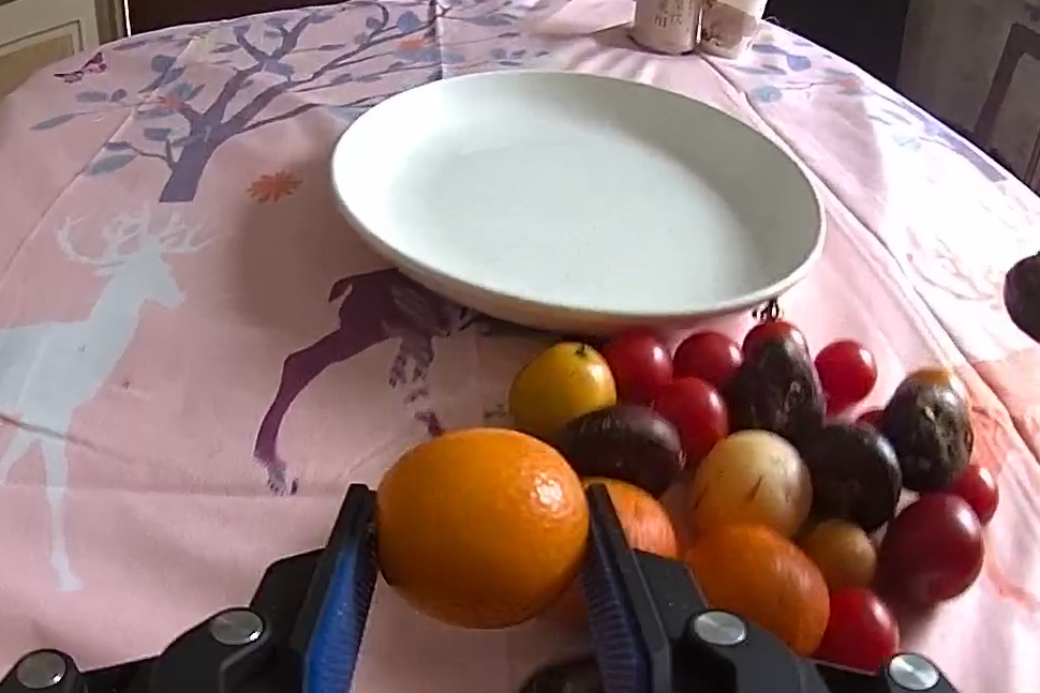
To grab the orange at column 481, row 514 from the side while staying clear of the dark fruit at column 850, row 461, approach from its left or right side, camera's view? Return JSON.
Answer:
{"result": "left"}
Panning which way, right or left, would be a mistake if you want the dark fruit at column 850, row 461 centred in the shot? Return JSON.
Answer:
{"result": "left"}
